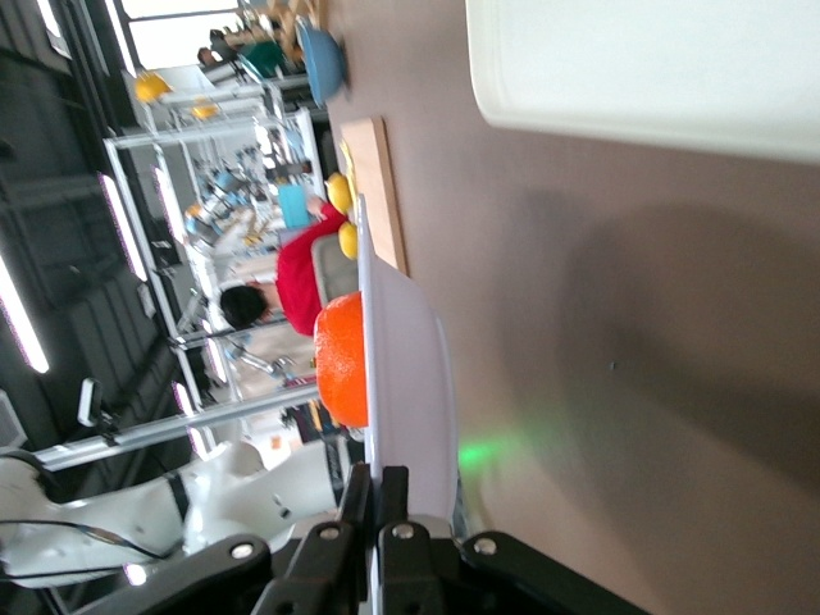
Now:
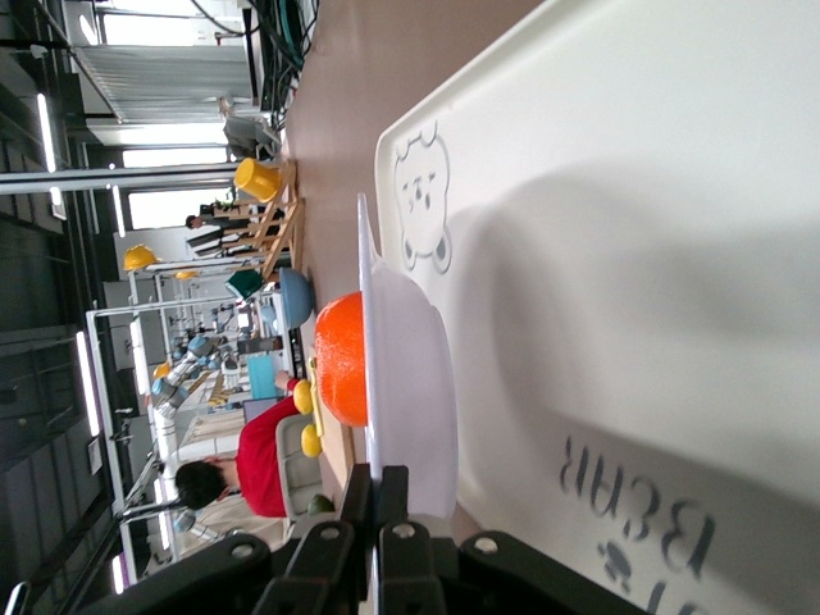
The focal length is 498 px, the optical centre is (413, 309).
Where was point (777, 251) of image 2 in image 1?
out of view
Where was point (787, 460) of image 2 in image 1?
out of view
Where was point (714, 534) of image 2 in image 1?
out of view
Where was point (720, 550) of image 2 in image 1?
out of view
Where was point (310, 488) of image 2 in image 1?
hidden
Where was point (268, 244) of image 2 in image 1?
[285, 7]
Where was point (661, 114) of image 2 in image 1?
out of view
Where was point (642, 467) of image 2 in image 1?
out of view
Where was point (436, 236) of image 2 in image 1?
out of view
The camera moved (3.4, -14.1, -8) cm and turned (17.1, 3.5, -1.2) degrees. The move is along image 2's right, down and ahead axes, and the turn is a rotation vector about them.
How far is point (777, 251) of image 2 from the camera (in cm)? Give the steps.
Same point in image 1: out of view, so can't triangulate
Depth ≈ 12.8 cm
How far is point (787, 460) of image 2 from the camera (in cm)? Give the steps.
Same point in image 1: out of view, so can't triangulate
Depth ≈ 13.2 cm
